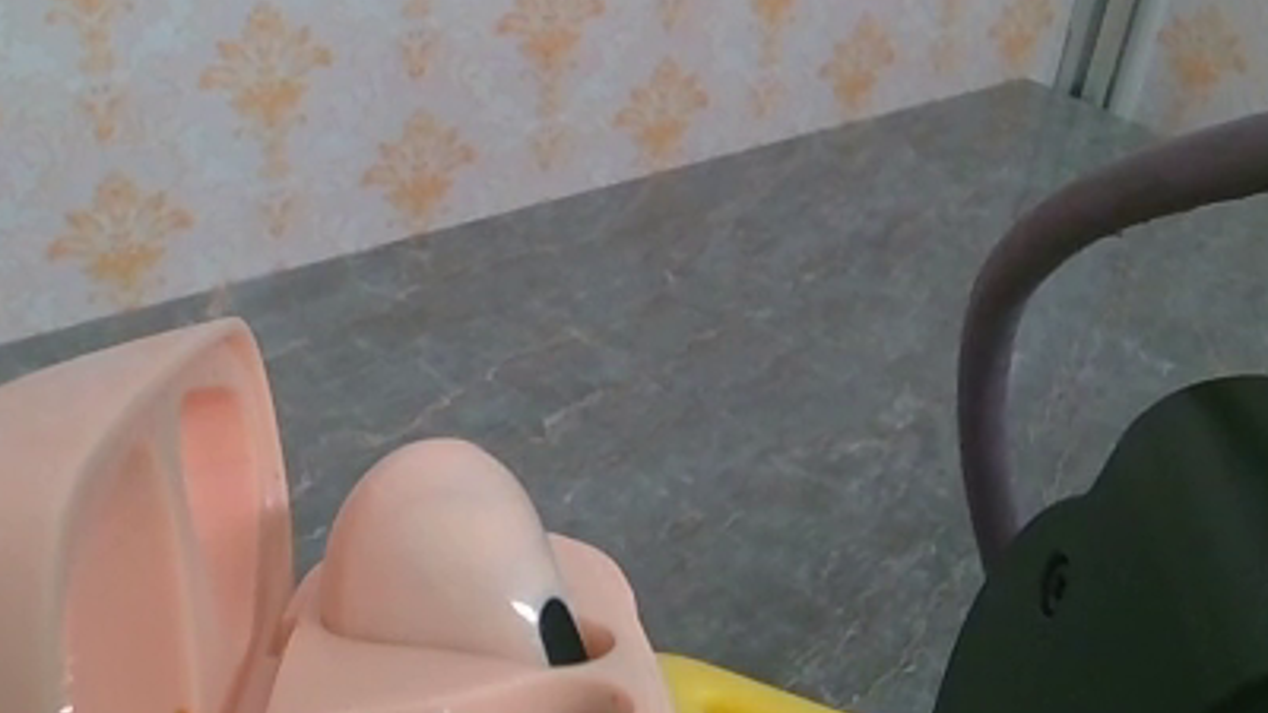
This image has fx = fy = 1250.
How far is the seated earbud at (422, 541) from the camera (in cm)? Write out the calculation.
Actual span ≈ 1.6 cm
Opposite edges: (330, 529), (553, 559)
Apparent span = √((553 − 330)² + (559 − 529)²) = 225 px
Depth = focal length × actual span ÷ apparent span = 1250 × 1.6 ÷ 225 = 8.9 cm
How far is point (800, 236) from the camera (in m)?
0.610
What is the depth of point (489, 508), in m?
0.087
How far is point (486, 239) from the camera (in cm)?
60.0
